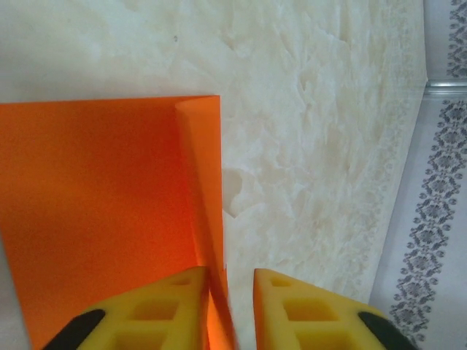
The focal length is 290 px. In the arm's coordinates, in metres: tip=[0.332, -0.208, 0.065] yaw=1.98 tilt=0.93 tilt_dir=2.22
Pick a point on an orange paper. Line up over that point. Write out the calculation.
Orange paper: at (111, 200)
Where the gripper would land: (146, 241)
Gap right in the image ≈ -0.011 m
Gap up in the image ≈ 0.021 m
Image right, in the arm's axes = (cos(yaw), sin(yaw)) = (cos(1.98), sin(1.98)) = (-0.398, 0.917)
Image up, in the arm's axes = (-sin(yaw), cos(yaw)) = (-0.917, -0.398)
Move = gap right · image right + gap up · image up = -0.011 · (-0.398, 0.917) + 0.021 · (-0.917, -0.398) = (-0.015, -0.018) m
Goal = tip + move = (0.332, -0.208) + (-0.015, -0.018) = (0.317, -0.226) m
Distance to move = √((-0.015)² + (-0.018)²) = 0.023 m
Already lined up (within 0.02 m)? 0.023 ≥ 0.02, so no
